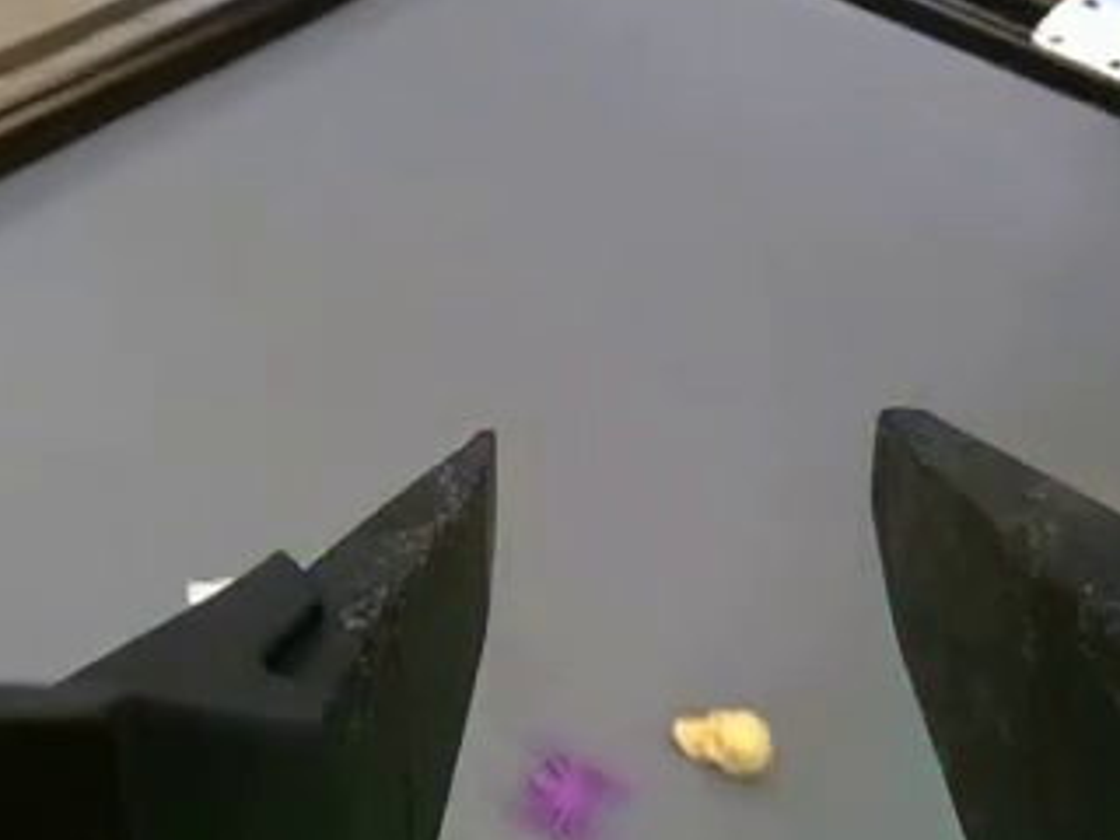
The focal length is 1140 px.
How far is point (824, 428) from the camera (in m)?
0.385
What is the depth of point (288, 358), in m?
0.380
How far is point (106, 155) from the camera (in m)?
0.449
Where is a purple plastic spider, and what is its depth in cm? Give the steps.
Location: (572, 792)
Opposite edges: (527, 774), (598, 819)
Apparent span = √((598 - 527)² + (819 - 774)²) = 84 px
Actual span ≈ 2.1 cm
Depth = focal length × actual span / apparent span = 1140 × 2.1 / 84 = 28.5 cm
